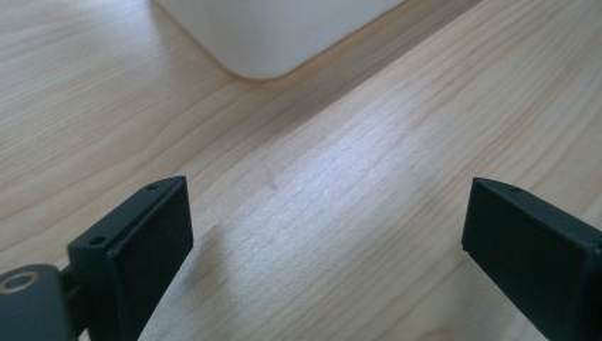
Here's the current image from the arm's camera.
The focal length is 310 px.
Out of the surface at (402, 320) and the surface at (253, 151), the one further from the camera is the surface at (253, 151).
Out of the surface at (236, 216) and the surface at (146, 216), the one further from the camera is the surface at (236, 216).
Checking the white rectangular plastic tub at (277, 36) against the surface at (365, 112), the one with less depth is the white rectangular plastic tub at (277, 36).
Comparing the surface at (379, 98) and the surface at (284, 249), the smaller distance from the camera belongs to the surface at (284, 249).
